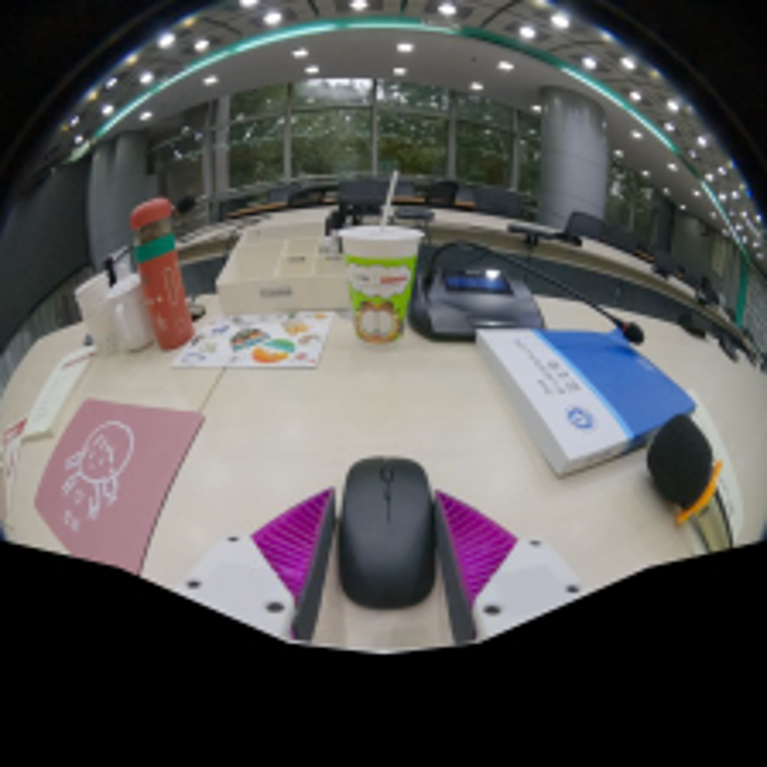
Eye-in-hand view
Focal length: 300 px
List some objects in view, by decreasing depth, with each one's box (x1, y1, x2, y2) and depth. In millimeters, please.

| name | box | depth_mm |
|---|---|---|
| black office chair | [267, 185, 298, 205] | 3363 |
| black office chair | [473, 185, 520, 219] | 2472 |
| black office chair | [565, 212, 606, 240] | 2416 |
| black office chair | [425, 181, 459, 209] | 2240 |
| black office chair | [288, 188, 325, 209] | 2151 |
| beige storage box | [216, 223, 349, 315] | 433 |
| black conference microphone | [425, 240, 644, 346] | 329 |
| green paper cup | [339, 226, 425, 346] | 285 |
| red bottle | [130, 199, 195, 349] | 277 |
| blue and white book | [476, 329, 695, 476] | 251 |

